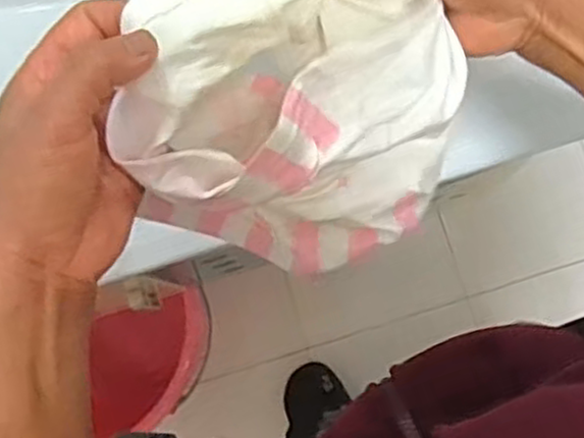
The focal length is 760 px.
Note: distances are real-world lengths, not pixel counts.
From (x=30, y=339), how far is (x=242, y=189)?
10.9 cm

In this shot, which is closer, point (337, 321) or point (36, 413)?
point (36, 413)

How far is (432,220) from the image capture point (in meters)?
1.334

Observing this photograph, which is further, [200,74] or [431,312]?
[431,312]

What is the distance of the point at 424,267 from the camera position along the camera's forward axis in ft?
4.402

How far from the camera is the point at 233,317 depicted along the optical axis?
4.284ft

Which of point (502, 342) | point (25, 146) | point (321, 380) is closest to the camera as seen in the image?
point (25, 146)

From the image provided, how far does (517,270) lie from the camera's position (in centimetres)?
127.2

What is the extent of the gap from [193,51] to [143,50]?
0.025 meters

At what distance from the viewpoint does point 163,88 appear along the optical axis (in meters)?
0.324

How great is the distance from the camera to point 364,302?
4.429 feet

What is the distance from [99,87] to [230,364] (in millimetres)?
1047

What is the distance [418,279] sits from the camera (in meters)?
1.343

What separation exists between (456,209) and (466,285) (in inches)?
5.38

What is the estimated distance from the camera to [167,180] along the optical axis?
334 mm

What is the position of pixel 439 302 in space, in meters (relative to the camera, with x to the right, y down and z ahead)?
(0.263, 0.148, 1.337)

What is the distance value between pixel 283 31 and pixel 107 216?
11.5 cm

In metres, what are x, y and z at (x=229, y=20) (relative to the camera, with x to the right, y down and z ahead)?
(-0.027, -0.087, 0.331)

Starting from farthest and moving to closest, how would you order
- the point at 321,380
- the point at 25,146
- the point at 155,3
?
the point at 321,380
the point at 155,3
the point at 25,146

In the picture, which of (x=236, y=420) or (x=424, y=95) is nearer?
(x=424, y=95)

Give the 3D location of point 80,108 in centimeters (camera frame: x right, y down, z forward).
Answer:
(-8.1, -4.2, 29.2)

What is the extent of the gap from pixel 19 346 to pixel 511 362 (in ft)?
0.905

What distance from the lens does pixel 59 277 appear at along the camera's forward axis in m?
0.317
